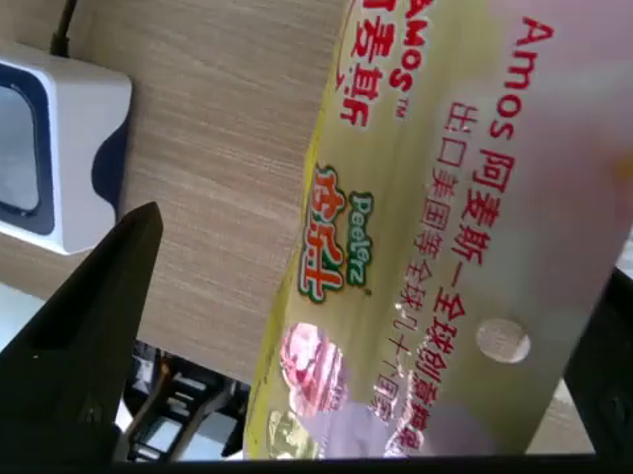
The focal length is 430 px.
- Which is at less depth: the spot at pixel (x=118, y=329) or the spot at pixel (x=265, y=281)?
1. the spot at pixel (x=118, y=329)
2. the spot at pixel (x=265, y=281)
- 1.
- Which is at less depth: the spot at pixel (x=79, y=165) or the spot at pixel (x=211, y=340)?
1. the spot at pixel (x=211, y=340)
2. the spot at pixel (x=79, y=165)
- 2.
- what depth is the spot at pixel (x=206, y=191) at
1. 5.2 inches
2. 10.6 inches
- 2.
- Depth estimate for the spot at pixel (x=202, y=123), please.
1. 10.1 inches
2. 5.5 inches
3. 3.0 inches
4. 1.6 inches
- 1.
- Judging from the image, how far is the spot at pixel (x=211, y=340) from the spot at pixel (x=265, y=281)?
1. 1.0 inches
2. 1.6 inches
3. 2.6 inches
- 3.
- What's the depth of the spot at pixel (x=257, y=260) in this frame?
1. 10.9 inches
2. 5.3 inches
- 1.
- What is the true 3D distance from the spot at pixel (x=202, y=123) to the spot at pixel (x=118, y=329)?
1. 1.9 inches
2. 7.5 inches
3. 1.0 inches
4. 3.8 inches
- 2.
